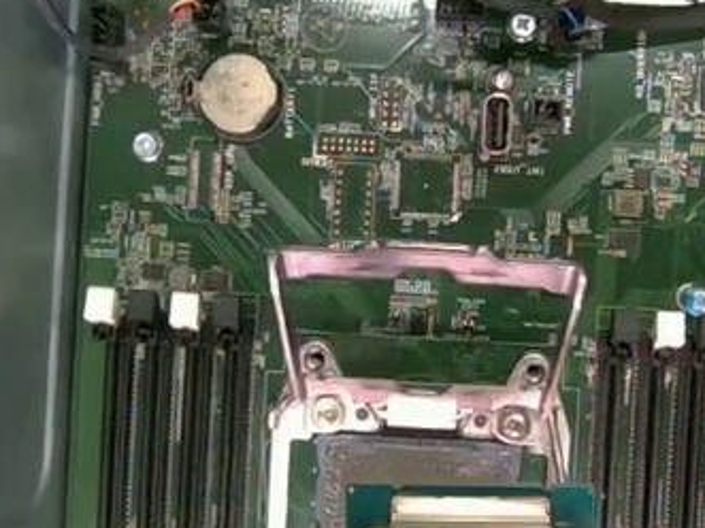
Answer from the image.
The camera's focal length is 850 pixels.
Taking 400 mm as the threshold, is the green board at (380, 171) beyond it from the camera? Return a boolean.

false

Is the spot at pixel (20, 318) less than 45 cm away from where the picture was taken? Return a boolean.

true

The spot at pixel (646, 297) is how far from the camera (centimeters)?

It's roughly 21.0 cm from the lens.

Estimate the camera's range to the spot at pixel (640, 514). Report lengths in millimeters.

The camera is 209 mm from the spot at pixel (640, 514).

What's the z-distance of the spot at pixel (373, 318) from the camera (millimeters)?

Depth: 217 mm.

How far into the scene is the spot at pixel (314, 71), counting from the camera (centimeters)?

I'd say 21.7 cm.

